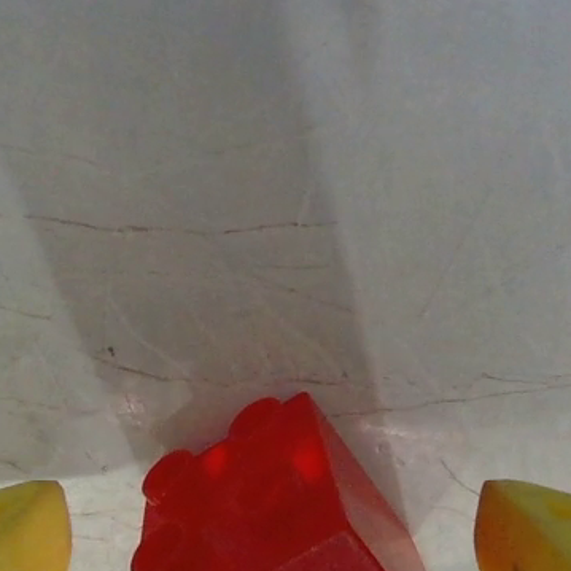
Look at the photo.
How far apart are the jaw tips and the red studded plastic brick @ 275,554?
around 1.9 cm
